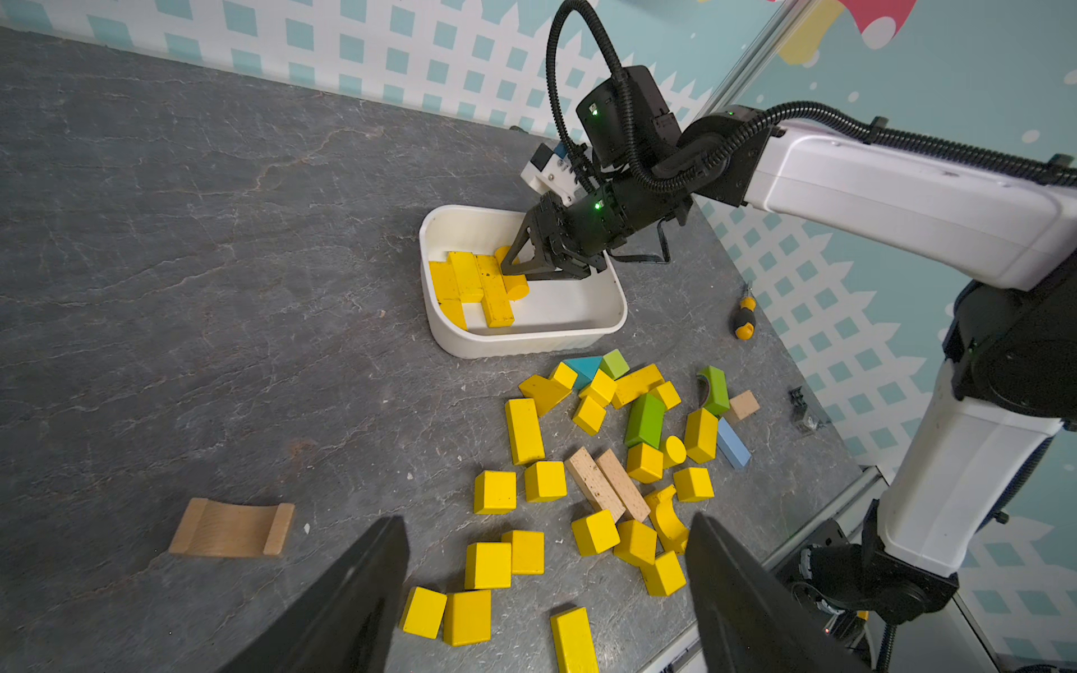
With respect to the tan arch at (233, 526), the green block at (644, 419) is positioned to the right in the frame.
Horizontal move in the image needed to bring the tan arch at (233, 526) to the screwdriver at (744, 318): right.
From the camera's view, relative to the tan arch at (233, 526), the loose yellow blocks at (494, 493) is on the right.
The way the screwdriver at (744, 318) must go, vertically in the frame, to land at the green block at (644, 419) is down.
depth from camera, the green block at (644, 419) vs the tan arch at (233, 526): farther
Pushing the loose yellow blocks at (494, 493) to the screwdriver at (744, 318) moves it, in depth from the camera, farther
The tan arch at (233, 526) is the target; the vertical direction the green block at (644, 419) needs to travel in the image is down.
